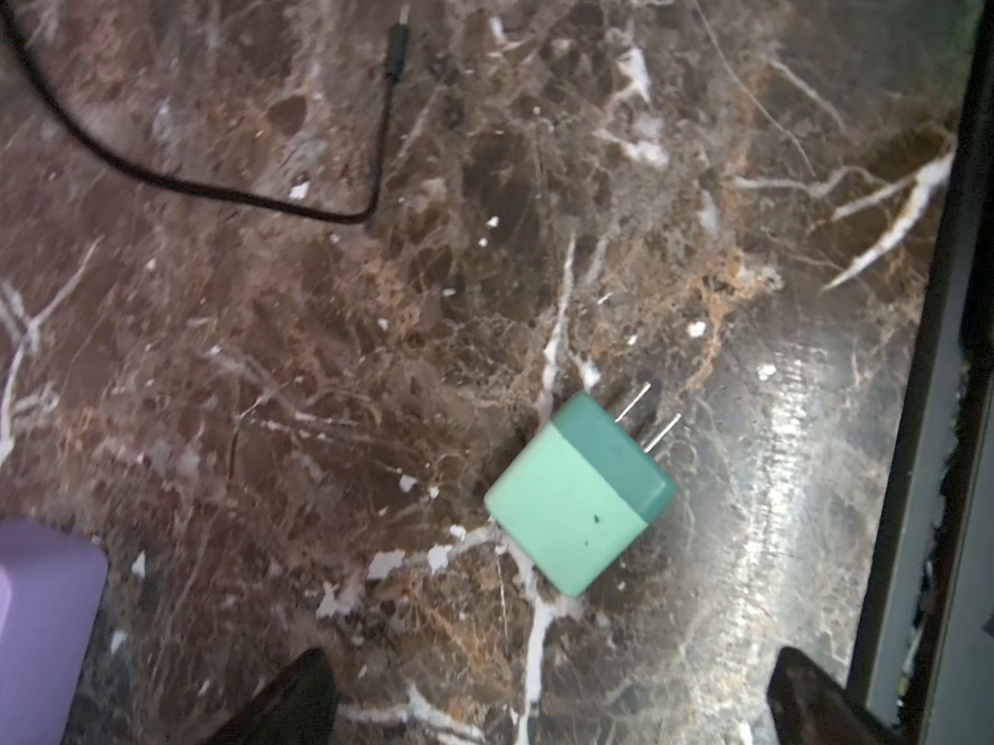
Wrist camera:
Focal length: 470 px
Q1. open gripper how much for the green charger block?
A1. 4.4 centimeters

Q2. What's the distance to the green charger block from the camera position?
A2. 13.5 centimeters

